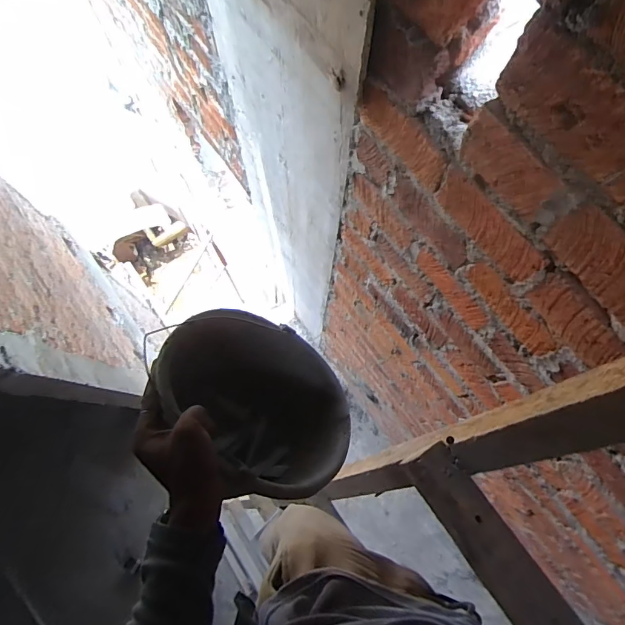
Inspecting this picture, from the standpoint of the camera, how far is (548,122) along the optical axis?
0.497 meters

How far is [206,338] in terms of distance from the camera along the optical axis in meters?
0.568

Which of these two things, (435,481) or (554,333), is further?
(554,333)

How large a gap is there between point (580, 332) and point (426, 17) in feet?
1.594

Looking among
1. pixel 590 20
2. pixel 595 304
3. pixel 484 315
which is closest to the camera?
pixel 590 20

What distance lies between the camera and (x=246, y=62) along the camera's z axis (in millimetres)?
1118

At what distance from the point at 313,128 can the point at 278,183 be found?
1.800 ft

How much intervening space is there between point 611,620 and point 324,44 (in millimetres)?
1764

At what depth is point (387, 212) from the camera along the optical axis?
94.7 cm

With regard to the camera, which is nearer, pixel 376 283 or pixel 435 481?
pixel 435 481

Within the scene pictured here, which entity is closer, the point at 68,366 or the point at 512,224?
the point at 512,224

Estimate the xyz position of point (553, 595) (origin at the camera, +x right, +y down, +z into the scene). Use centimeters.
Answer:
(25.0, 29.3, 45.9)

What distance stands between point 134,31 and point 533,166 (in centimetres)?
221.8

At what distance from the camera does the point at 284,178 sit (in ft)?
4.754

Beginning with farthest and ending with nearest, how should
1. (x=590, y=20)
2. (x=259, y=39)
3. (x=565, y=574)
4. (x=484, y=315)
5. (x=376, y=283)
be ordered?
(x=565, y=574) > (x=376, y=283) > (x=259, y=39) > (x=484, y=315) > (x=590, y=20)

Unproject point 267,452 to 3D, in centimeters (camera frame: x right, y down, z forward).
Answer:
(-6.4, 20.1, 63.7)

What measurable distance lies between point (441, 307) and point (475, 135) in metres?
0.491

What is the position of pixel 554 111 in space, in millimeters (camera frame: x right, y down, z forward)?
(263, -219, 481)

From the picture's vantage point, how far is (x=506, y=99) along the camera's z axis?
527 millimetres

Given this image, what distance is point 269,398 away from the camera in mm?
632

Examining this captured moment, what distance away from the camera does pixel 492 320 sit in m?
0.861

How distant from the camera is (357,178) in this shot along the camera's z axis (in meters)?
0.977

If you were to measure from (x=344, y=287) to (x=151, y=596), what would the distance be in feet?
4.241
